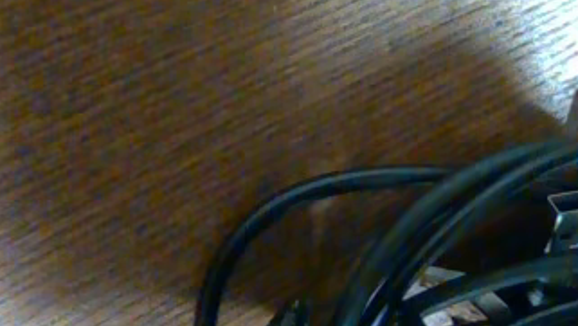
(1) Let me know the depth of pixel (x=431, y=238). Answer in m.
Solution: 0.097m
(2) Let me know the depth of pixel (x=575, y=233). Answer in m.
Solution: 0.110m
(3) Let me know the depth of pixel (x=148, y=294). Answer in m.
Solution: 0.092m
(4) Let me know the depth of pixel (x=261, y=92). Answer in m.
Solution: 0.087m
